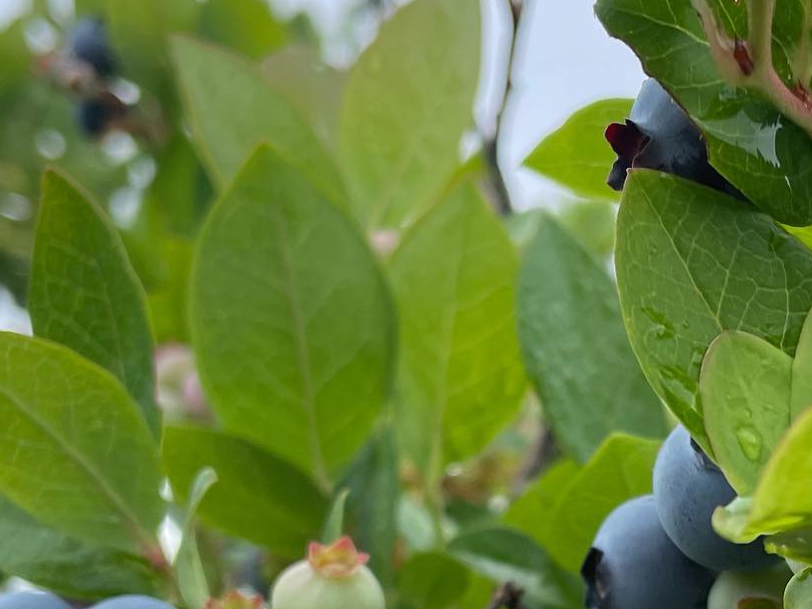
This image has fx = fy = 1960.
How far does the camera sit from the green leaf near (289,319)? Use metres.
0.228 metres

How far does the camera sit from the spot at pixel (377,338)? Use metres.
0.234 metres

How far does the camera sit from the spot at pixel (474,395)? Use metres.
0.253 metres

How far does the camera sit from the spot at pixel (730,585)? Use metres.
0.174 metres

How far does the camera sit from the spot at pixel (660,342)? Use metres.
0.161 metres

